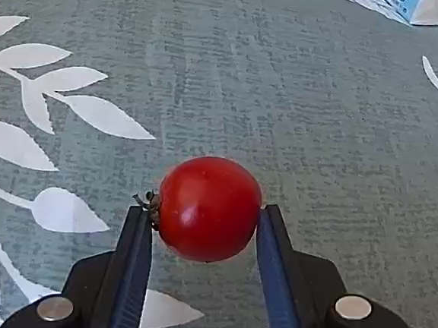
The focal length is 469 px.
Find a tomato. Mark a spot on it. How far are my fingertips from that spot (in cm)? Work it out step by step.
Where the fingertips would meet: at (202, 222), depth ≈ 13.1 cm
Tomato: at (209, 209), depth ≈ 11.3 cm
Forward = object depth − fingertip depth = 11.3 − 13.1 = -1.8 cm
Right of the fingertips ≈ 0.2 cm
Down from the fingertips ≈ -0.8 cm
Total distance = √(forward² + right² + down²) = √((-1.8)² + 0.2² + (-0.8)²) = 2.0 cm
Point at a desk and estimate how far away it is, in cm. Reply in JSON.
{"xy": [133, 25], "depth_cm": 24.8}
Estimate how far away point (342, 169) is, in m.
0.205
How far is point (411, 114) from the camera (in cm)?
24.3
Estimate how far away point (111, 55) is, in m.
0.226
